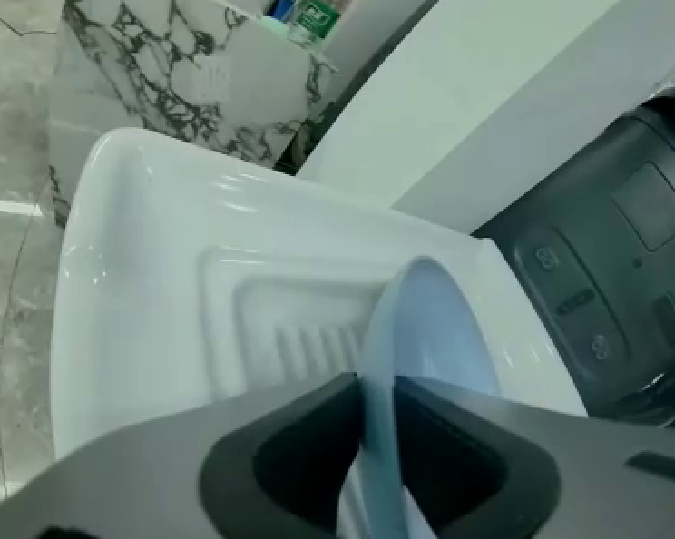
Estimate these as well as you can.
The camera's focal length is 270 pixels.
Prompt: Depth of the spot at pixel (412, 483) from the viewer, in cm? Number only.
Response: 9.3

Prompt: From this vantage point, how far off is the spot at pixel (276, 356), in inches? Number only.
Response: 5.7

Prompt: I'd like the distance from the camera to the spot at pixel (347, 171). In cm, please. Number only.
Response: 39.0

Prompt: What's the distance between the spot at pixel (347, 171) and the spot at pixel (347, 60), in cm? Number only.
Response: 91.5

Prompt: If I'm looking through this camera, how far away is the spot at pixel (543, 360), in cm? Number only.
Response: 30.7

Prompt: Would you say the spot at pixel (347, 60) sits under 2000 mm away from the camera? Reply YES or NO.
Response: YES.

